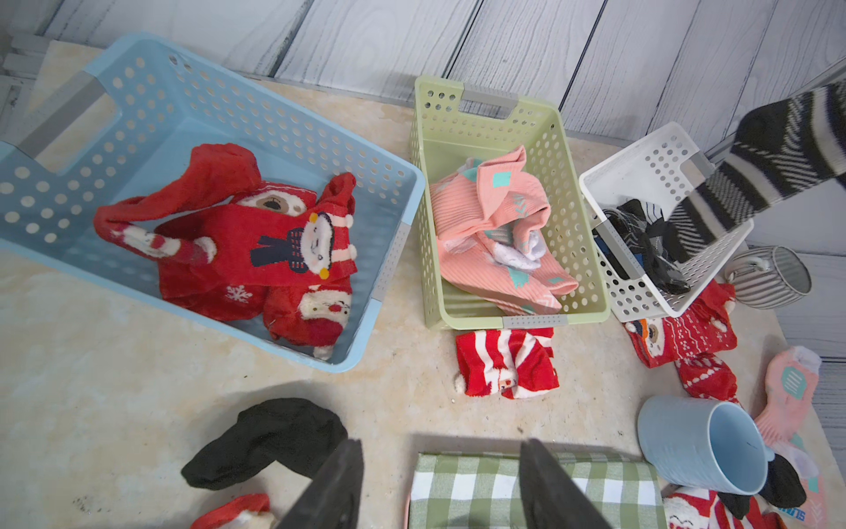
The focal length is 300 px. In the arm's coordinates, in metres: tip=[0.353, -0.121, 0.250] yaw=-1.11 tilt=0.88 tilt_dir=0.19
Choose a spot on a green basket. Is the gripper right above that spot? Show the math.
Green basket: at (450, 135)
Where the gripper would land: (363, 417)
Offset right in the picture ≈ 0.094 m
Offset up in the picture ≈ 0.352 m
Picture right, in the arm's axes = (cos(yaw), sin(yaw)) = (cos(-1.11), sin(-1.11)) = (0.445, -0.896)
Picture up, in the arm's axes = (-sin(yaw), cos(yaw)) = (0.896, 0.445)
Move = offset right · picture right + offset up · picture up = 0.094 · (0.445, -0.896) + 0.352 · (0.896, 0.445) = (0.357, 0.072) m
Target = tip + move = (0.353, -0.121) + (0.357, 0.072) = (0.710, -0.049) m
Length of the move = √(0.357² + 0.072²) = 0.364 m
Lined up (within 0.02 m)? 0.364 ≥ 0.02, so no
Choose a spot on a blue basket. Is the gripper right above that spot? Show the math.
Blue basket: at (186, 103)
Where the gripper would land: (363, 417)
Offset right in the picture ≈ -0.218 m
Offset up in the picture ≈ 0.301 m
Picture right, in the arm's axes = (cos(yaw), sin(yaw)) = (cos(-1.11), sin(-1.11)) = (0.445, -0.896)
Picture up, in the arm's axes = (-sin(yaw), cos(yaw)) = (0.896, 0.445)
Move = offset right · picture right + offset up · picture up = -0.218 · (0.445, -0.896) + 0.301 · (0.896, 0.445) = (0.173, 0.329) m
Target = tip + move = (0.353, -0.121) + (0.173, 0.329) = (0.526, 0.208) m
Length of the move = √(0.173² + 0.329²) = 0.372 m
Lined up (within 0.02 m)? 0.372 ≥ 0.02, so no
